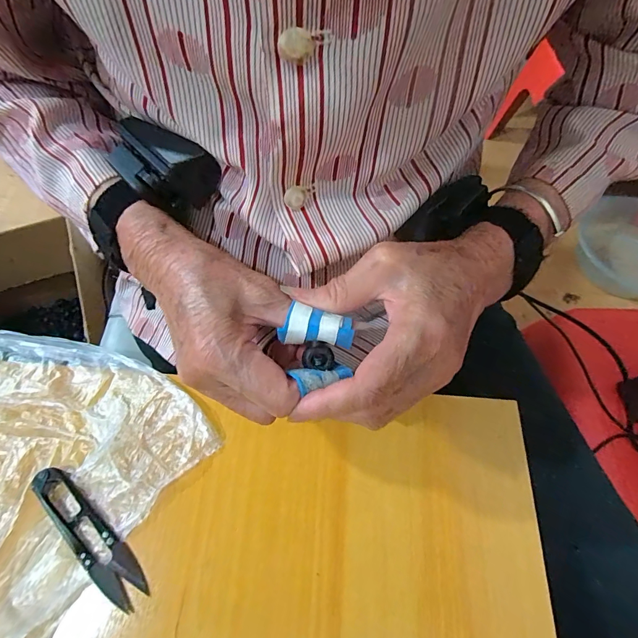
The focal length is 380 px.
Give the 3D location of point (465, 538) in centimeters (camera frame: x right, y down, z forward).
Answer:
(9.7, 14.5, 25.1)

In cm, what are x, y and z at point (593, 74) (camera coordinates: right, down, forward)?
(17.0, -15.2, 23.6)

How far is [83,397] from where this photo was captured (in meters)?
0.279

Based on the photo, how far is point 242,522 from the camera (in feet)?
0.818

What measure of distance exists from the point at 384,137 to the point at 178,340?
0.150 meters

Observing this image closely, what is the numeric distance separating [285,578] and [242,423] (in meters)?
0.101

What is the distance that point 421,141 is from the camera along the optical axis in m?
0.199

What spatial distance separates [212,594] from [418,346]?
0.199 m

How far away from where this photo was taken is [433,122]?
0.191 m

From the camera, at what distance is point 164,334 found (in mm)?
329

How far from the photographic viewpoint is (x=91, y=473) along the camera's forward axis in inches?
9.96

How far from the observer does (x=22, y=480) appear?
253 millimetres

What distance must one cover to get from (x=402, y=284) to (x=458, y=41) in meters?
0.111

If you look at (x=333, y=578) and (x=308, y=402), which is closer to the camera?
(x=308, y=402)

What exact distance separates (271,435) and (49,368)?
0.176m

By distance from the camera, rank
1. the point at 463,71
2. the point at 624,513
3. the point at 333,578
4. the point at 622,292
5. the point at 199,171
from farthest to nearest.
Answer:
the point at 622,292
the point at 624,513
the point at 333,578
the point at 199,171
the point at 463,71

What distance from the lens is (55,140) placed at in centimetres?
22.8

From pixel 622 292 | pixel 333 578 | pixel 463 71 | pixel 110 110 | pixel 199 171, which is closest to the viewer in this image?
pixel 463 71

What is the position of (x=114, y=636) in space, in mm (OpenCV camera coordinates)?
(-118, 183, 219)

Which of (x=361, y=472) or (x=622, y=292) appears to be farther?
(x=622, y=292)

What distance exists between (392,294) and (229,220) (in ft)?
0.377

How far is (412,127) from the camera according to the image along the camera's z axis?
0.193m

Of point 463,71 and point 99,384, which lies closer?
point 463,71
